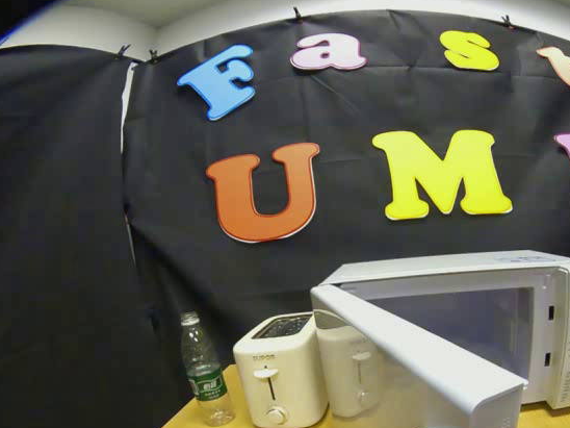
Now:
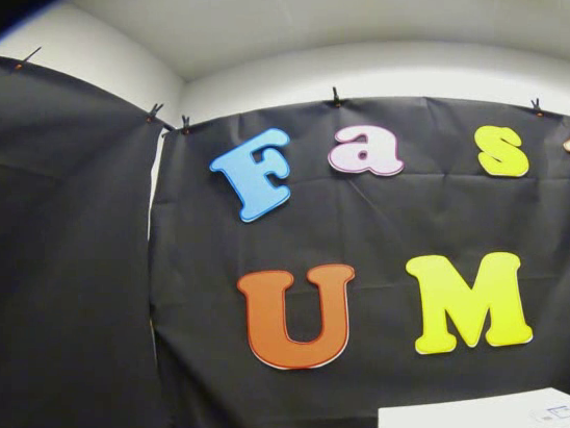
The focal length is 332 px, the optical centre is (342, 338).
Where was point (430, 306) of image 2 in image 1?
[398, 175]
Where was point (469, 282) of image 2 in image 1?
[440, 155]
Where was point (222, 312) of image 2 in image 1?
[192, 200]
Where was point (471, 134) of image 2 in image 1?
[436, 37]
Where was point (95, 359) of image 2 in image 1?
[75, 259]
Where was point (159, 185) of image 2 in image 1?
[130, 106]
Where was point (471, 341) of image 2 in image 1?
[445, 207]
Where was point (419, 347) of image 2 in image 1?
[390, 212]
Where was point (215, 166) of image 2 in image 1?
[182, 81]
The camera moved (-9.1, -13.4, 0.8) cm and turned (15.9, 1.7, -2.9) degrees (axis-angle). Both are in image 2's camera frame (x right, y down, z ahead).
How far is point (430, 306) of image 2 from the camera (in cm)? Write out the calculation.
In image 1: (398, 175)
Lens distortion: too large to triangulate
Estimated depth: about 84.3 cm
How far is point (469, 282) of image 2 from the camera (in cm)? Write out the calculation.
In image 1: (440, 155)
Lens distortion: too large to triangulate
Estimated depth: about 84.5 cm
